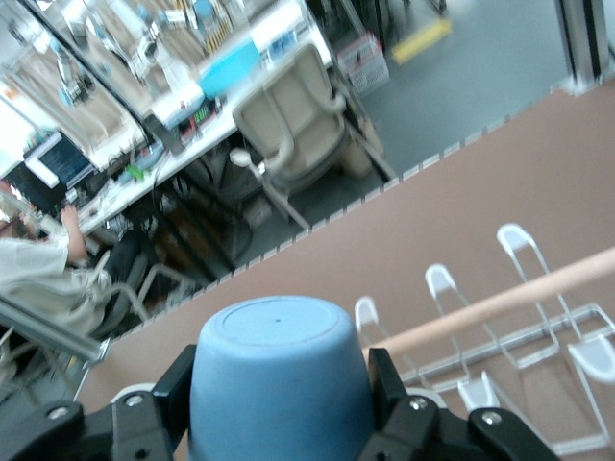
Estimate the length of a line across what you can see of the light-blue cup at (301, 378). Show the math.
Real size ~ 5.7 cm
Opposite edges: (192, 378), (367, 378)
Size in pixels = 367 - 192 = 175 px
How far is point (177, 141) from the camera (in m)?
1.798
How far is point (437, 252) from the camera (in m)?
0.514
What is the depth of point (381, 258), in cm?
56.7
